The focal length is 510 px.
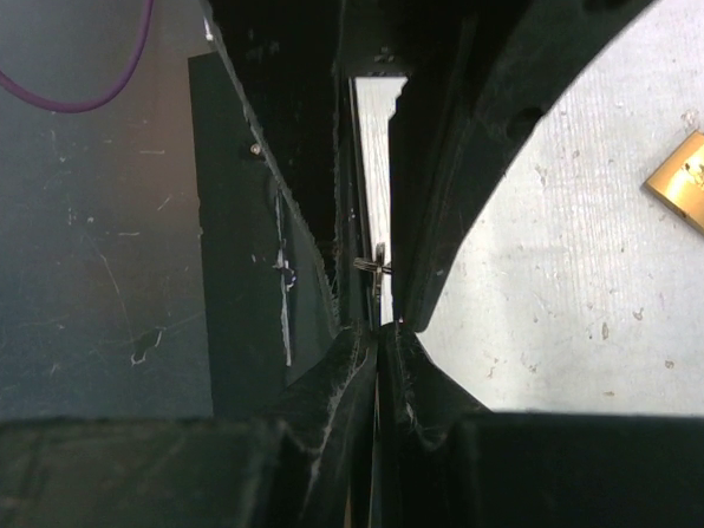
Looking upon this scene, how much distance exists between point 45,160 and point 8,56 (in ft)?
0.368

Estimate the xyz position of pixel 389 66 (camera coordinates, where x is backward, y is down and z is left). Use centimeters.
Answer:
(-14.6, -5.6, -1.1)

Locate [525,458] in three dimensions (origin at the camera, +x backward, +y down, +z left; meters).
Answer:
(-0.032, 0.012, -0.011)

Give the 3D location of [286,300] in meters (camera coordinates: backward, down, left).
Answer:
(-0.411, 0.029, 0.051)

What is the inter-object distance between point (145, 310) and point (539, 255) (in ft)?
1.061

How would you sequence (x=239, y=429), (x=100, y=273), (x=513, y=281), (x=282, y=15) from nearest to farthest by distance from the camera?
1. (x=239, y=429)
2. (x=282, y=15)
3. (x=513, y=281)
4. (x=100, y=273)

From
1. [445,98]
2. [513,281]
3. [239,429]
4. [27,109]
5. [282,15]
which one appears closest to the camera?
[239,429]

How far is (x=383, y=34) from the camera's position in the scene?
0.124 metres

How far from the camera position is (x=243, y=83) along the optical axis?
0.089 metres

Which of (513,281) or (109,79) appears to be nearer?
(513,281)

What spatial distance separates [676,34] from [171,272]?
0.417 m

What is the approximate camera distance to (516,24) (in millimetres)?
82

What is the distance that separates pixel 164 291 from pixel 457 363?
251 millimetres

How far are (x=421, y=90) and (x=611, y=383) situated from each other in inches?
10.99

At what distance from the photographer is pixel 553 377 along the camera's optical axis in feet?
1.122

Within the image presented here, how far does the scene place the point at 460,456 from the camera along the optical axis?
3.8 centimetres

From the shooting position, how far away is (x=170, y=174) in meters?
0.446

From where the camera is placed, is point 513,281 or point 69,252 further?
point 69,252

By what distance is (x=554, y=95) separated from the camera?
99 millimetres

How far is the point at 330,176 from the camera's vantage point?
111mm

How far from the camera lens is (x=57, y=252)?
47.7 cm

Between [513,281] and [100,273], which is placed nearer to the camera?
[513,281]

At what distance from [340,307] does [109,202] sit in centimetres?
38.6
